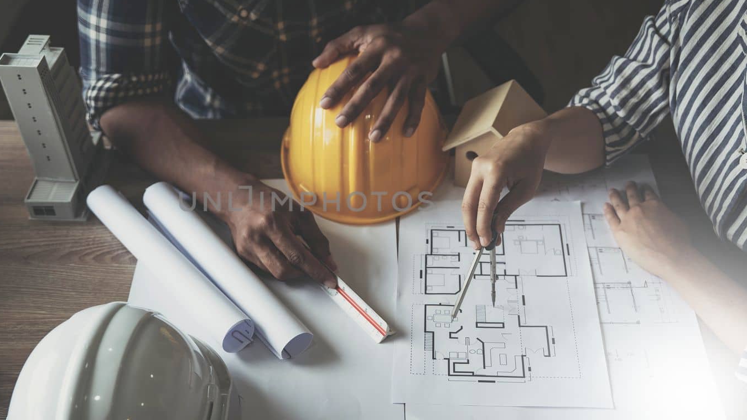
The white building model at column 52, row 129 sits 1.8 m from the camera.
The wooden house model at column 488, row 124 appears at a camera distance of 1.8 m.
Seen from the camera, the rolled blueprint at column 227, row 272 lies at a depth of 1.7 m.
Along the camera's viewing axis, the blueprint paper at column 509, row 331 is 1.6 m out.
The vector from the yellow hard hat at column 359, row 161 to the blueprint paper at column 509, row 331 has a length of 0.4 m.
